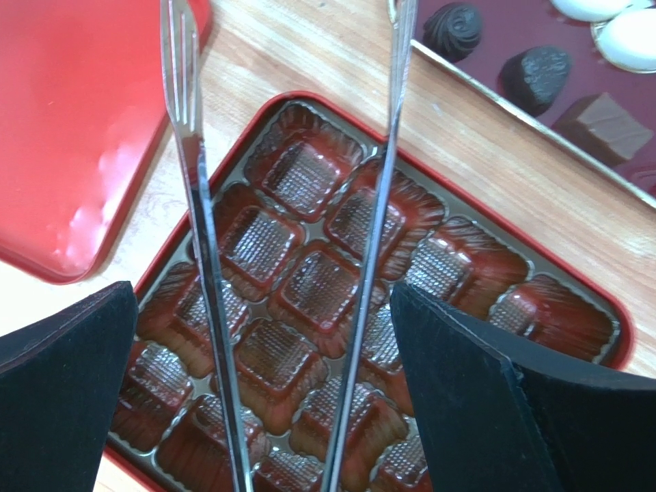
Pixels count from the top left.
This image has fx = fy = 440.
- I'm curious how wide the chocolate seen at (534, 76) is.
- I'd say 2.9 cm.
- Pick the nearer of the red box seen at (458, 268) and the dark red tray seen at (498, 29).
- The closer one is the red box.
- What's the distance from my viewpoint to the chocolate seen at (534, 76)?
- About 21.7 cm from the camera.
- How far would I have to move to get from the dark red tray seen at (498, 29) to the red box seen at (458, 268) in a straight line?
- Just about 13.4 cm.
